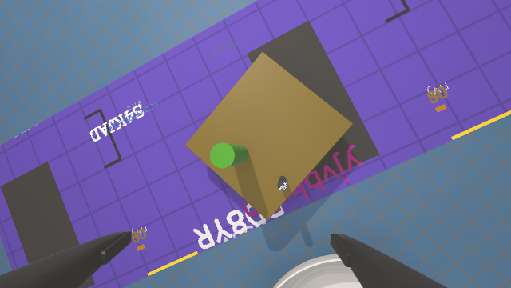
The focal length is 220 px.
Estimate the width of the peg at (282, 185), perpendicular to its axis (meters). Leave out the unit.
0.007
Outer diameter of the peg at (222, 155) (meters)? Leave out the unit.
0.016
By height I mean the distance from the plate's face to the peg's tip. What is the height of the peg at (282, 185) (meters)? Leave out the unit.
0.031
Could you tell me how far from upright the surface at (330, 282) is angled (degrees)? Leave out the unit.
90
